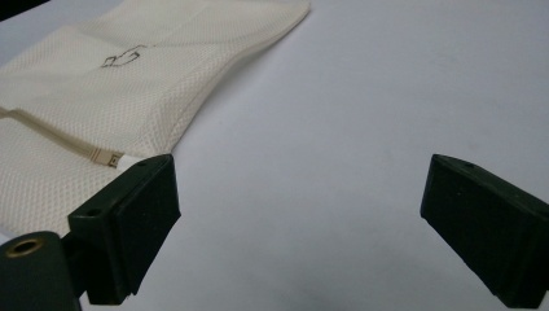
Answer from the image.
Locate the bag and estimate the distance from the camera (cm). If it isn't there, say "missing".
(130,83), 27.5 centimetres

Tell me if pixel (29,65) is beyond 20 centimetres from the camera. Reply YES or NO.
YES

